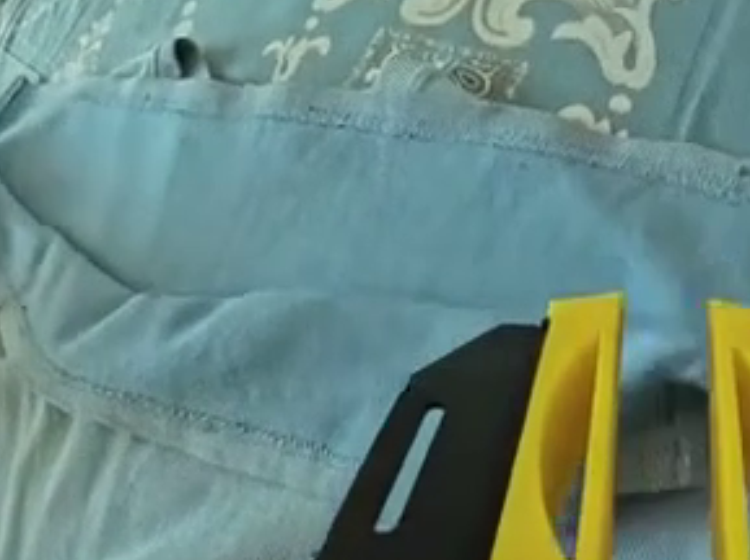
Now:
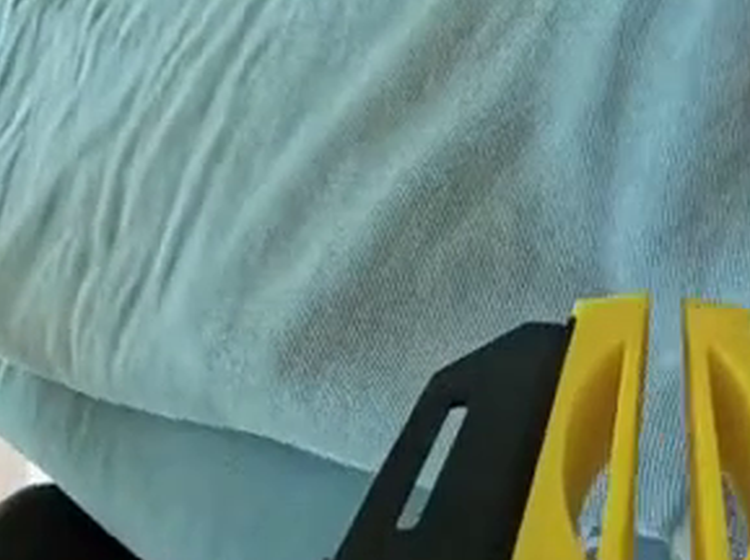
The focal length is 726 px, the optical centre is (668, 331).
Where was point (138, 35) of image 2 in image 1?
[51, 301]
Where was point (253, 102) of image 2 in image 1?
[147, 465]
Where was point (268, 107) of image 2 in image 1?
[161, 481]
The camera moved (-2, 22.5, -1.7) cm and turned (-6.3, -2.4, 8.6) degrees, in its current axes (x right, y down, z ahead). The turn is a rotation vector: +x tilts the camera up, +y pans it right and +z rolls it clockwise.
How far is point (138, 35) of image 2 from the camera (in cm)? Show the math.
Same point in image 1: (51, 301)
Lens distortion: too large to triangulate
Depth ≈ 44.2 cm
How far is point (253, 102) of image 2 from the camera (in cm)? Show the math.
Same point in image 1: (147, 465)
Lens distortion: too large to triangulate
Depth ≈ 39.7 cm
